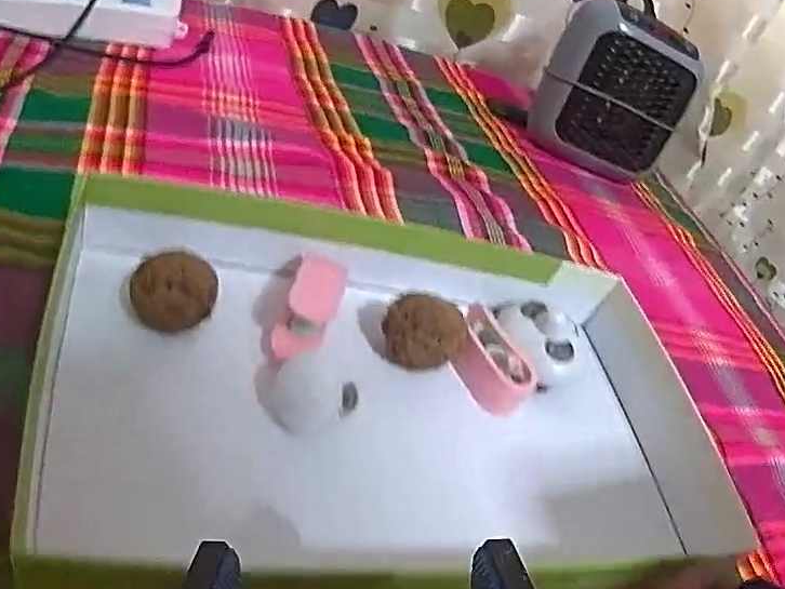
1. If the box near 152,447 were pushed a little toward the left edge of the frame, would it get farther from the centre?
yes
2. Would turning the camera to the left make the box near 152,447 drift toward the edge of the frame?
no
